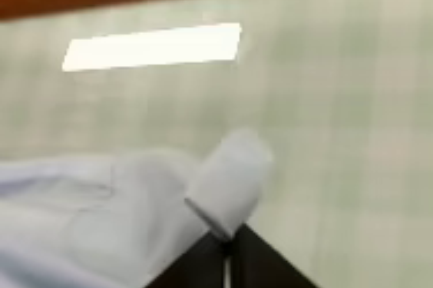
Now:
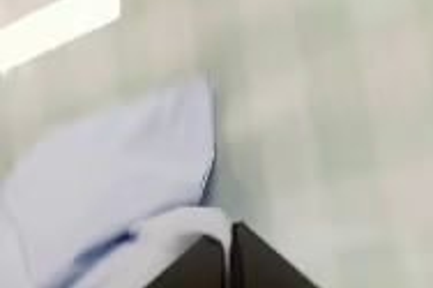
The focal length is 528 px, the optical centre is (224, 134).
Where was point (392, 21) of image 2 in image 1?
out of view
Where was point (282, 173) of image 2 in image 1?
out of view
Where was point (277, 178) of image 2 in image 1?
out of view
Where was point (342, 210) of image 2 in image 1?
out of view
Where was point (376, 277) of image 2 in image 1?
out of view
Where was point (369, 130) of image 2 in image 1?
out of view
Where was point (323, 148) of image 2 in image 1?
out of view
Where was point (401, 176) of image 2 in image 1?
out of view
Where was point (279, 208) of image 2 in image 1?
out of view
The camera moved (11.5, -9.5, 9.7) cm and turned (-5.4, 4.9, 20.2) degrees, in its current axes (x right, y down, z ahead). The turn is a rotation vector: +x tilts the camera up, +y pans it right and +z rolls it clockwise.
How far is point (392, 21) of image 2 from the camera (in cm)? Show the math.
In image 1: out of view, so can't triangulate
Estimated depth ≈ 34.7 cm
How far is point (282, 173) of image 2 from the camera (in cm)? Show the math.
In image 1: out of view, so can't triangulate
Estimated depth ≈ 36.5 cm
